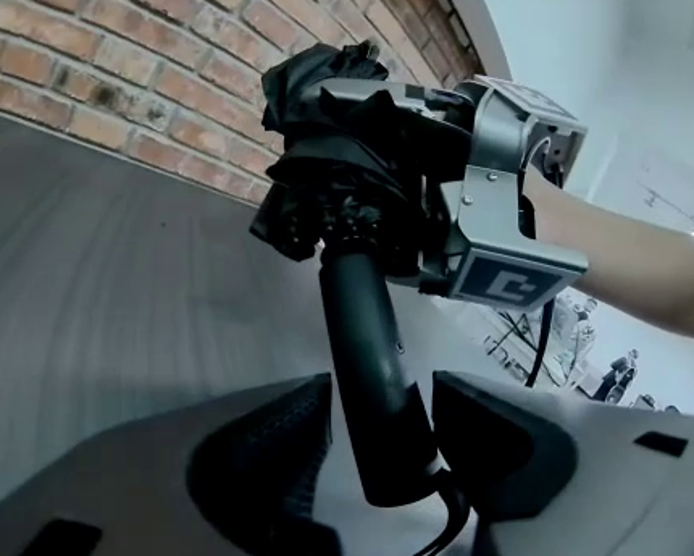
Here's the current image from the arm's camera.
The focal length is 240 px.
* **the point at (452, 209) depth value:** 0.098 metres.
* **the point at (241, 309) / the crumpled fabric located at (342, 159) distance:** 0.218 metres.
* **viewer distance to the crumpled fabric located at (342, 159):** 0.098 metres.
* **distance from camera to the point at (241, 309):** 0.263 metres.
